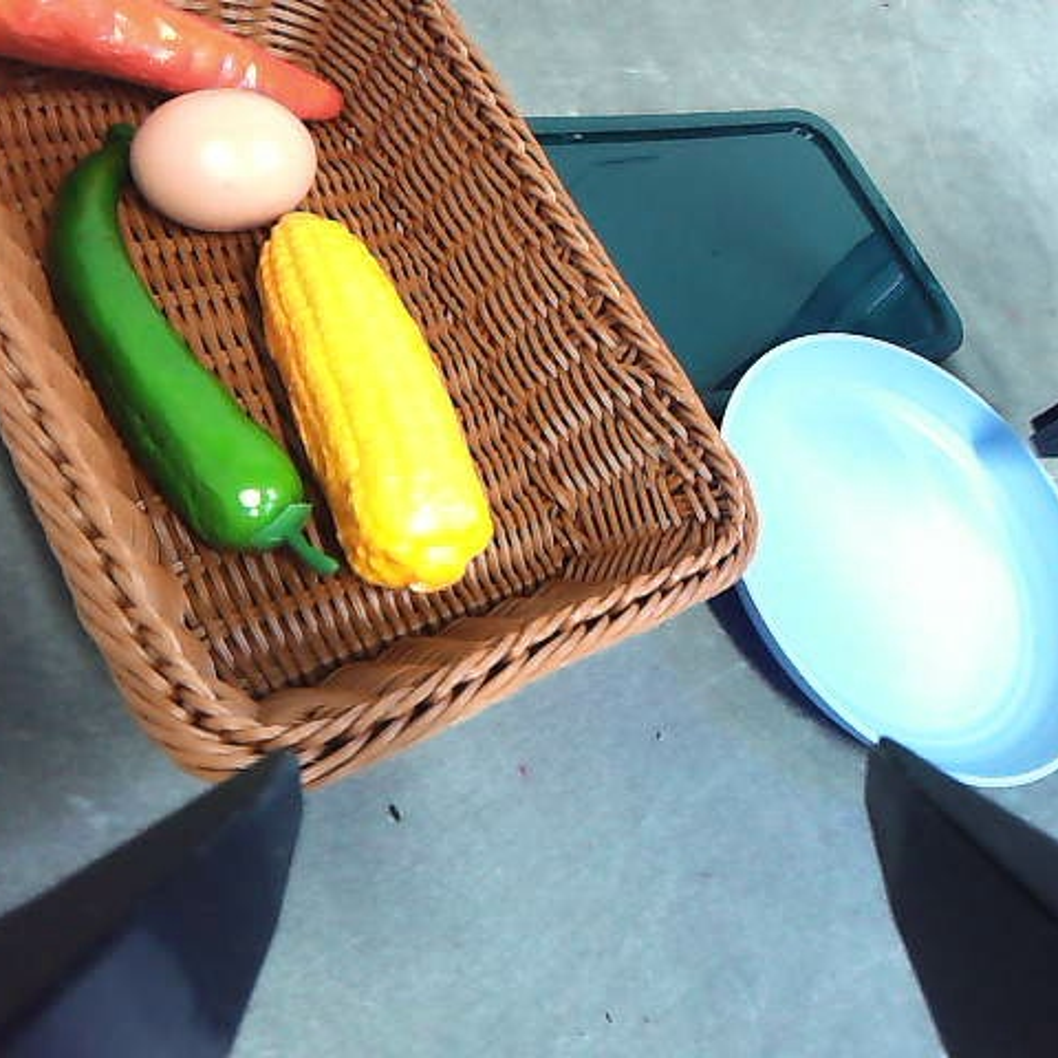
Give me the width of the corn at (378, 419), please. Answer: 0.045 meters
